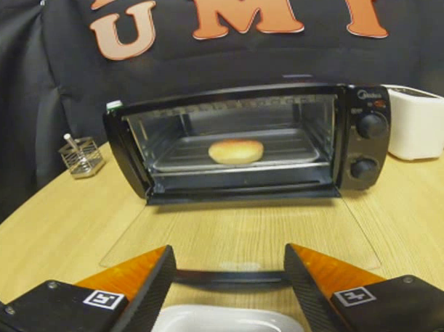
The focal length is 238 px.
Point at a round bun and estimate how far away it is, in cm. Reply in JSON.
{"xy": [235, 151], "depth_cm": 30.2}
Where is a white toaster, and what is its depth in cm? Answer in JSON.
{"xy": [418, 122], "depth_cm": 33.3}
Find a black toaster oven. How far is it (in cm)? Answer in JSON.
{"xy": [367, 140], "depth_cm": 25.0}
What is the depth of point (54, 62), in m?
0.715
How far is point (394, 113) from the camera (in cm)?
35.9
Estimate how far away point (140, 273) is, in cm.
11.0
